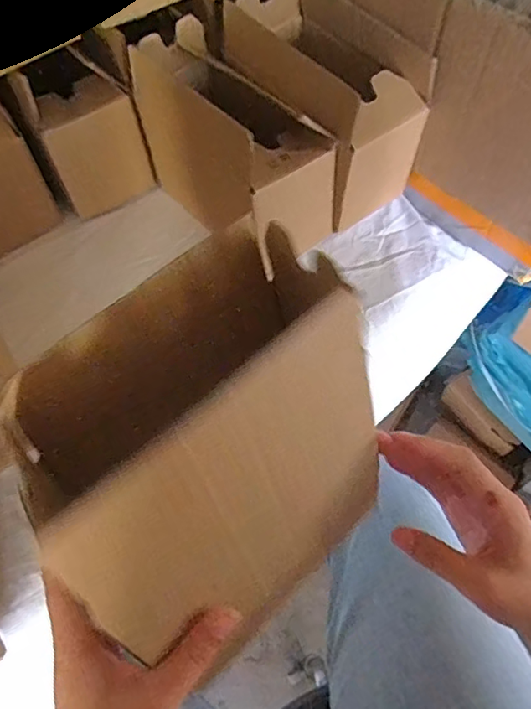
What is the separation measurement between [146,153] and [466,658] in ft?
1.849

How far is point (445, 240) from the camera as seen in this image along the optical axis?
553mm

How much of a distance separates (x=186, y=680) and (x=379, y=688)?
0.885 ft

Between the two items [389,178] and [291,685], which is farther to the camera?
[291,685]

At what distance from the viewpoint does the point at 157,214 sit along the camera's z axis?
1.918 ft

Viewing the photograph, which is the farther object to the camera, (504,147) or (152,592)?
(504,147)

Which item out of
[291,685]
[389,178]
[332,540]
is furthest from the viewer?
[291,685]

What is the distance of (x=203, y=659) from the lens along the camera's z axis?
0.829 ft

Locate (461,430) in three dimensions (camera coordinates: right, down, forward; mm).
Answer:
(390, 151, 1028)

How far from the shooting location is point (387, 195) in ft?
1.783

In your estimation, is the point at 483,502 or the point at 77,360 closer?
the point at 77,360

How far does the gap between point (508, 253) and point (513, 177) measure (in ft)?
0.295

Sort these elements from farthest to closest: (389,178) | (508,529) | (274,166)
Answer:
1. (389,178)
2. (274,166)
3. (508,529)

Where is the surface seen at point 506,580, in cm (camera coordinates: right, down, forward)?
(13.9, 13.0, 29.9)

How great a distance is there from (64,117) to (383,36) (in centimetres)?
29.4

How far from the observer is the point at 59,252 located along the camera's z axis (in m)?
0.550

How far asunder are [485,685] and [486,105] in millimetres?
482

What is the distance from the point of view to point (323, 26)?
50.3 centimetres

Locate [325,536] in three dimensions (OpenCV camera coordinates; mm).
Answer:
(38, 116, 328)

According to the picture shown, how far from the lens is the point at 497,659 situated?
0.445 meters

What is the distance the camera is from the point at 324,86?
16.69 inches

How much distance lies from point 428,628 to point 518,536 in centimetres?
20.7

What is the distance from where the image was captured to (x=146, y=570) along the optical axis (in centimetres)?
23.8
